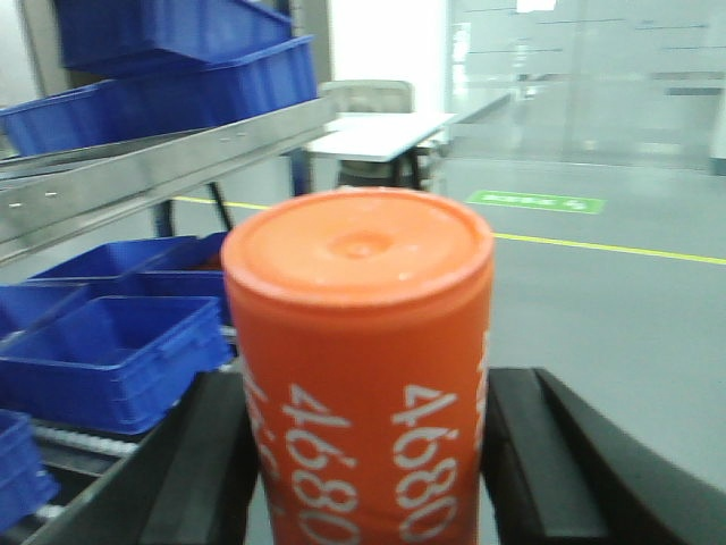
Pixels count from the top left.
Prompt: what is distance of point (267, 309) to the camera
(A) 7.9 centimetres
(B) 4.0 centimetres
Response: (A) 7.9 centimetres

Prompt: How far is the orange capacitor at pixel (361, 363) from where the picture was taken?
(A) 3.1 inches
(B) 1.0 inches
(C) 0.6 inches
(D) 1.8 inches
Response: (A) 3.1 inches

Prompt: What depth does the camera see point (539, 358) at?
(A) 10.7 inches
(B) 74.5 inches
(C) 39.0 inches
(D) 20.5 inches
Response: (B) 74.5 inches

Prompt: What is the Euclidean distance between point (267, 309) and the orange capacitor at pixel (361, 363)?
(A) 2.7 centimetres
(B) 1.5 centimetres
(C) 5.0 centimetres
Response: (B) 1.5 centimetres

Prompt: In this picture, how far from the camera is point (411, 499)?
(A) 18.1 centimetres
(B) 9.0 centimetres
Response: (B) 9.0 centimetres

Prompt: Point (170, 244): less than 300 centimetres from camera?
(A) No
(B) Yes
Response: (B) Yes

